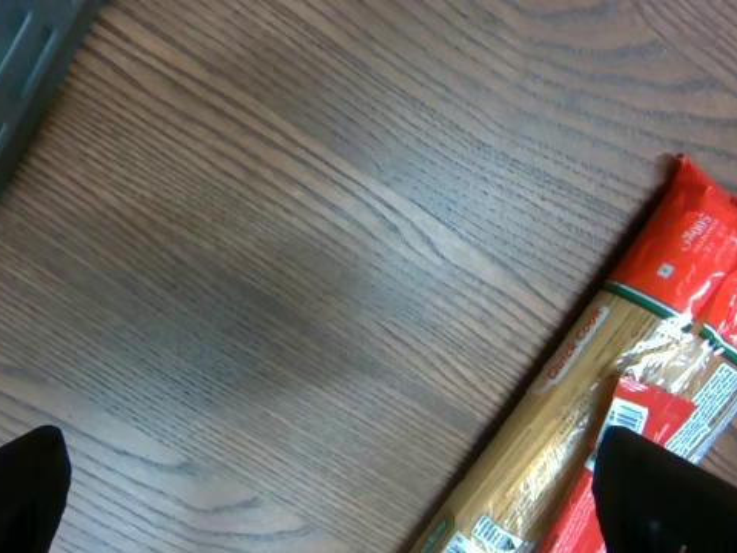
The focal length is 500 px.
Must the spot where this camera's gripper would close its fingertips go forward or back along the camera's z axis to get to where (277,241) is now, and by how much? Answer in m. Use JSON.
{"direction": "forward", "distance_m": 0.134}

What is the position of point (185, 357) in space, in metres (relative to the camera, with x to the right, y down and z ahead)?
(-0.088, 0.039, 0.231)

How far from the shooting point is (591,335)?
0.767 ft

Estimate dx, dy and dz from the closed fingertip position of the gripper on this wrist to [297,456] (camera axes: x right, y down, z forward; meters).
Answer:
(-0.027, 0.056, 0.152)

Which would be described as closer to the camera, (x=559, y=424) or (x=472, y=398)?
(x=559, y=424)

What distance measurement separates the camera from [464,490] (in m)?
0.246

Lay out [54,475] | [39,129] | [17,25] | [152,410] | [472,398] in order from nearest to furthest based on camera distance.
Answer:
[54,475] → [17,25] → [39,129] → [152,410] → [472,398]

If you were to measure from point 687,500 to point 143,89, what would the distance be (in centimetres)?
22.8

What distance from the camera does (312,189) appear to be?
0.744ft

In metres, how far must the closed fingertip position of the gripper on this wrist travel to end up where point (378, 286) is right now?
0.147

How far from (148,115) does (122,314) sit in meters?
0.091

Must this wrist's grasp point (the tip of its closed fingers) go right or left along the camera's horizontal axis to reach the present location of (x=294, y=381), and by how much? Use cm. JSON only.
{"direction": "left", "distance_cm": 2.7}

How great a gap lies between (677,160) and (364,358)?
0.577 ft

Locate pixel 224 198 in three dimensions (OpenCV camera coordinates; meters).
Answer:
(-0.065, -0.035, 0.222)

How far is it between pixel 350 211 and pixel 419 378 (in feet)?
0.291

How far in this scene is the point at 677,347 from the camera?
222mm

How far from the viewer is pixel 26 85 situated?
0.576 feet

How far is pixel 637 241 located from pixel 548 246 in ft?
0.126

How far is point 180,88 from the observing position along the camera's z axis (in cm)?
21.2

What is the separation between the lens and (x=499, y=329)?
0.249 metres

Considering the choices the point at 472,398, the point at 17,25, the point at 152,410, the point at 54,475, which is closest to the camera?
the point at 54,475

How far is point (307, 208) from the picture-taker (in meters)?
0.228

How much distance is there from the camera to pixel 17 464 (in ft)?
0.236

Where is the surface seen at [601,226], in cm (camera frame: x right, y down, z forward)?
(11.0, -2.4, 24.8)

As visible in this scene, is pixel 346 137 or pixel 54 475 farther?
pixel 346 137

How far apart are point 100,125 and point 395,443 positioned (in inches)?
8.04

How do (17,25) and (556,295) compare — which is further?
(556,295)
